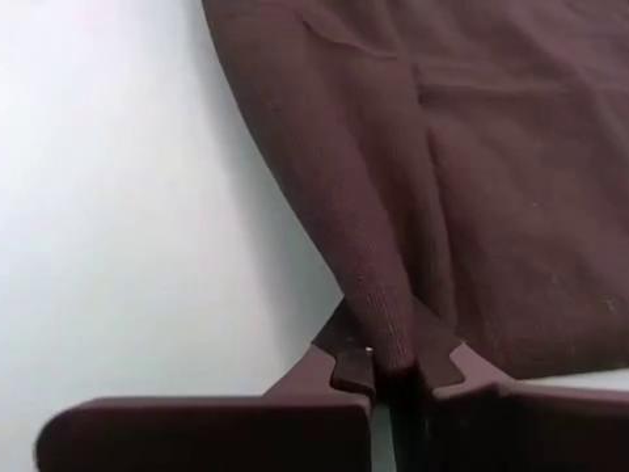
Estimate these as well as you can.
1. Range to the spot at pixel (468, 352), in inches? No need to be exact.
Somewhere near 3 inches.
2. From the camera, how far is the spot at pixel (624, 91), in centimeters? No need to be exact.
It's roughly 17 centimeters from the lens.
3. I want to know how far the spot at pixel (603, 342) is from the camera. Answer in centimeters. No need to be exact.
It's about 13 centimeters away.
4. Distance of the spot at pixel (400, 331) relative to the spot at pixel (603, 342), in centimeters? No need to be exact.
I get 9 centimeters.
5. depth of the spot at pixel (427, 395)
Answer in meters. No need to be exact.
Roughly 0.06 meters from the viewpoint.
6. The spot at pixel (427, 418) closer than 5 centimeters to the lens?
no
